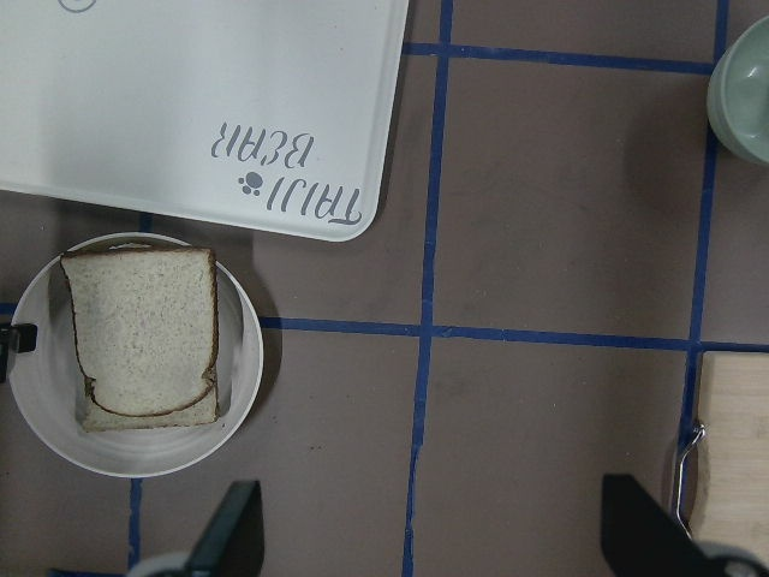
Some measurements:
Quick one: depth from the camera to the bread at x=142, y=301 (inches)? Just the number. 16.9
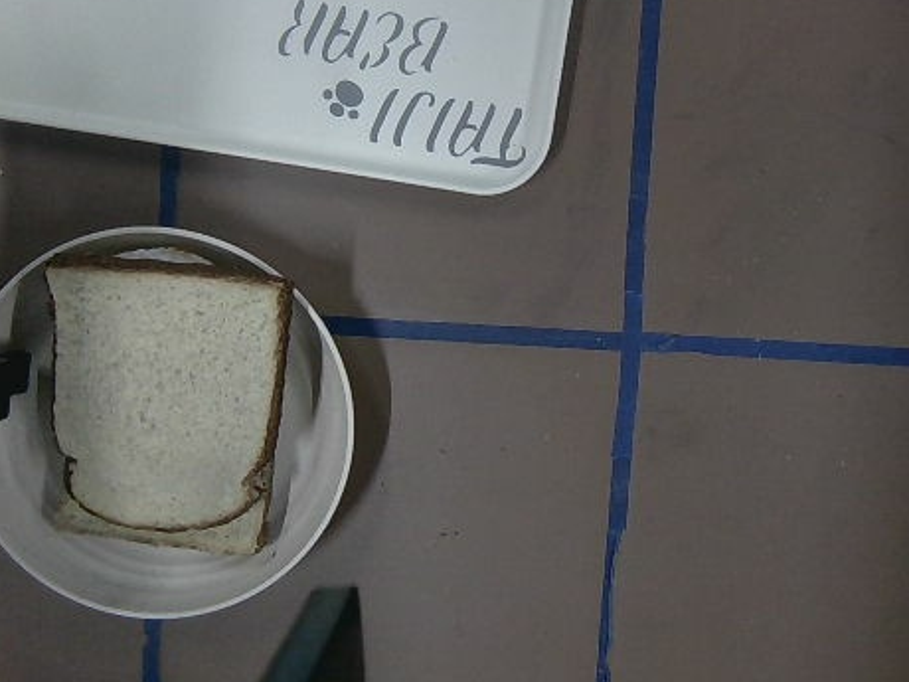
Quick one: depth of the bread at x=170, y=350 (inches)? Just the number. 17.2
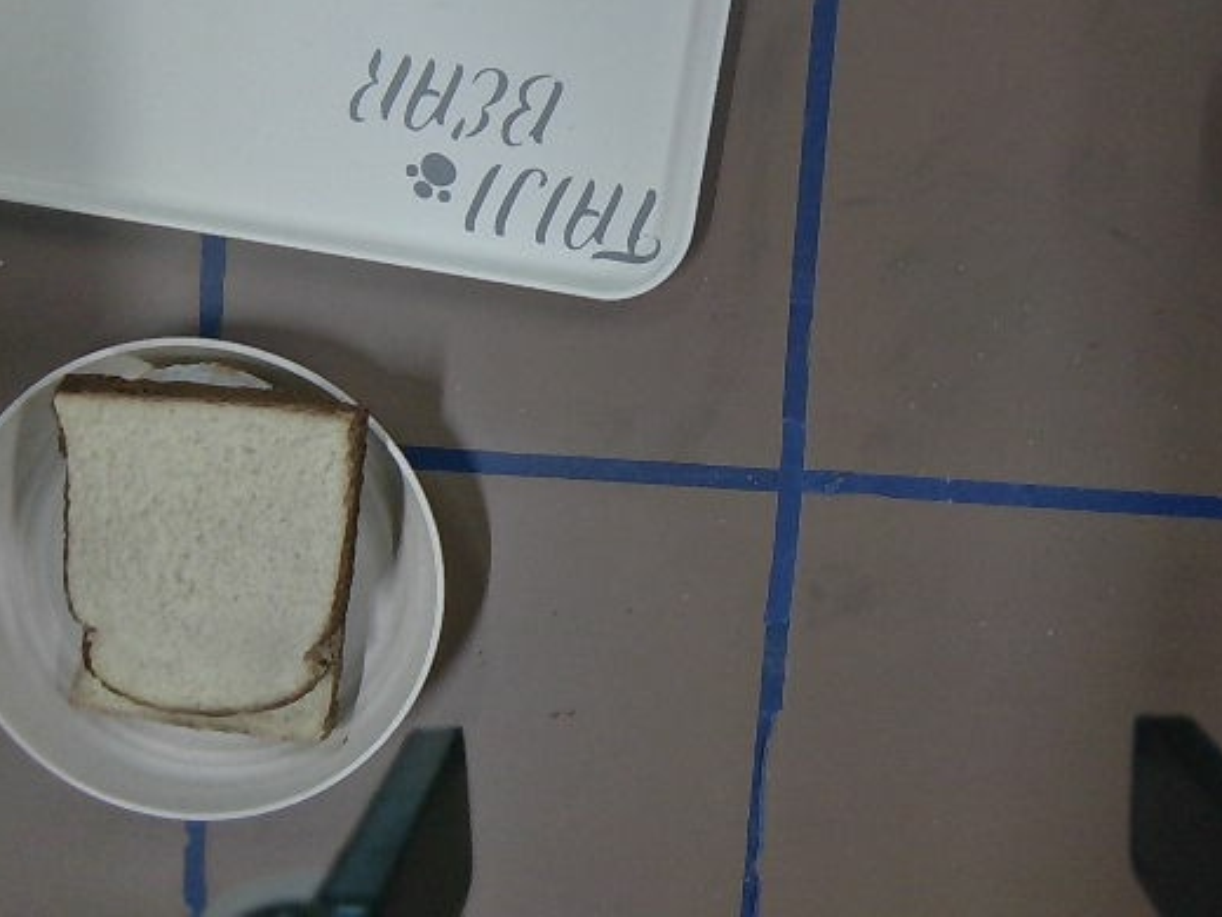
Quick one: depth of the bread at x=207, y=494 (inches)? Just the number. 16.3
